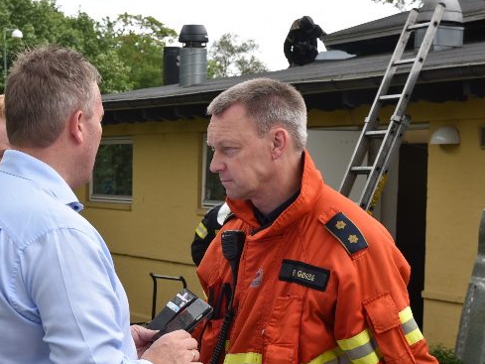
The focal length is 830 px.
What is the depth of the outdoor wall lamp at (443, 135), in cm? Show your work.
Endpoints: (430, 136), (460, 136)
Physical size ≈ 27.9 cm
Size in pixels = 460 - 430 = 30 px
Distance from the camera = focal length * physical size / size in pixels = 830 * 27.9 / 30 = 771.9 cm
